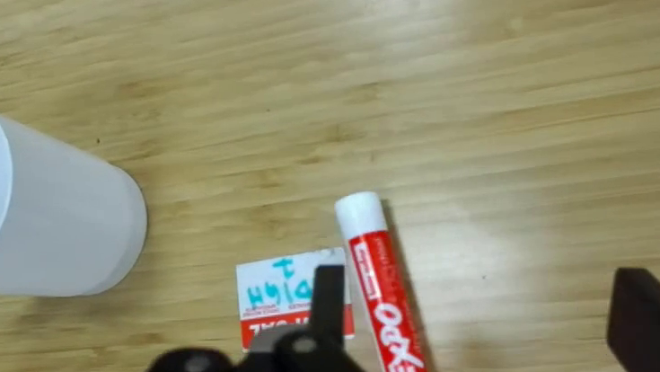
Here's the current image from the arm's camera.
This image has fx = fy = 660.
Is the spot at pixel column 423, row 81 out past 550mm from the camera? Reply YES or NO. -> NO
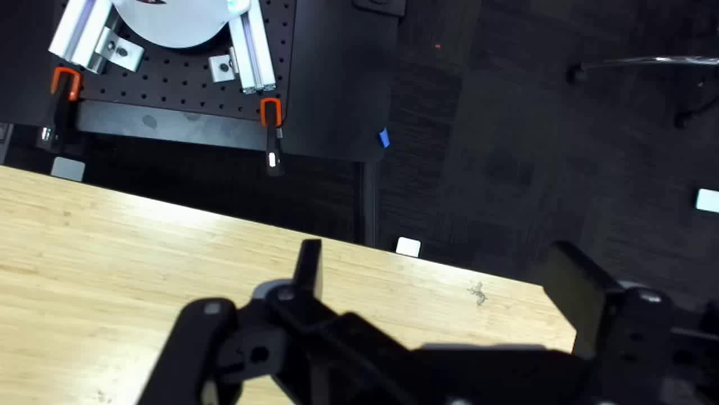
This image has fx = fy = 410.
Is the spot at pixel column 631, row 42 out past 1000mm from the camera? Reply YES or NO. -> YES
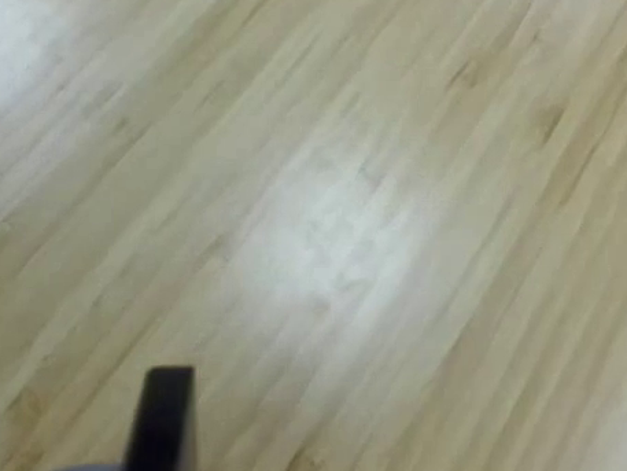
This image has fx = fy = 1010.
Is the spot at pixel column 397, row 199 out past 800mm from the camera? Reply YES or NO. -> NO
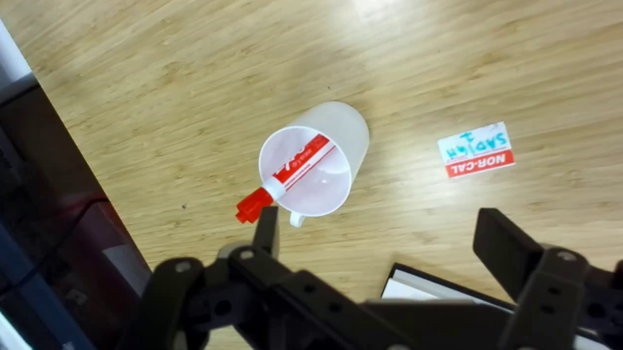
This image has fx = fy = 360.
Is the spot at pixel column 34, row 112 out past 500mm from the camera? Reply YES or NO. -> YES
